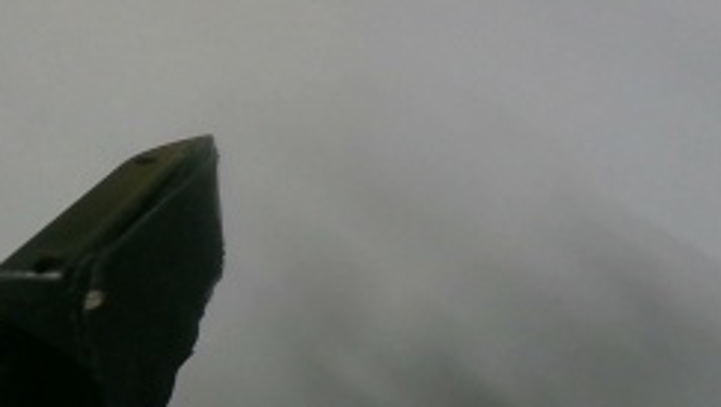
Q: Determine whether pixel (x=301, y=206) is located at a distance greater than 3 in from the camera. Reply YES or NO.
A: YES
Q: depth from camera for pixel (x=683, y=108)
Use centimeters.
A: The camera is 17.8 cm from pixel (x=683, y=108).
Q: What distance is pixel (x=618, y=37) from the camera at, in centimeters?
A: I'd estimate 19.3 cm.
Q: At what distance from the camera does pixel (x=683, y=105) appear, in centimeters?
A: Estimated at 17.8 cm.
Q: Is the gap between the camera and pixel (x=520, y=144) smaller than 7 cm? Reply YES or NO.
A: NO
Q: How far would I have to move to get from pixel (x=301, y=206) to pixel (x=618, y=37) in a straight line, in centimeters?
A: 11.2 cm or so.
